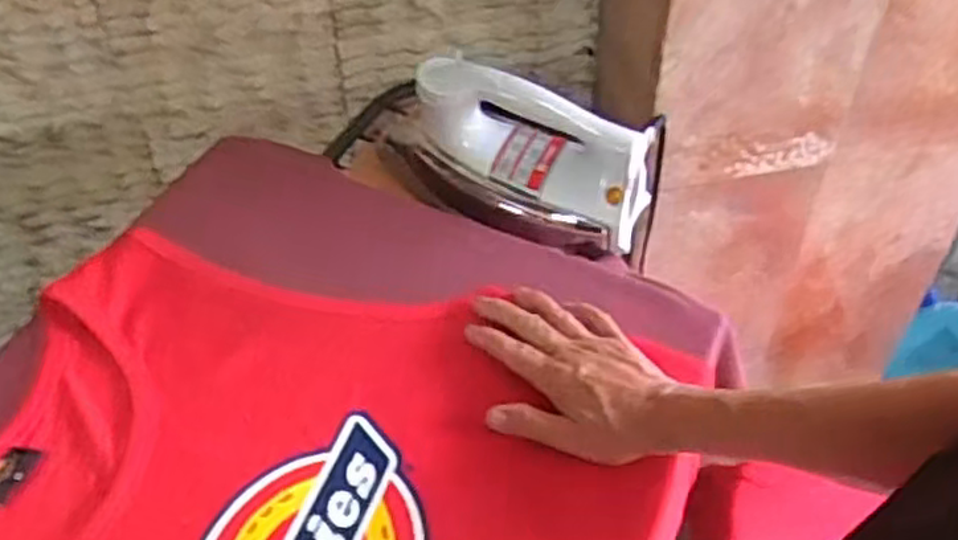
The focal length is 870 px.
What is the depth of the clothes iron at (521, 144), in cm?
75.4
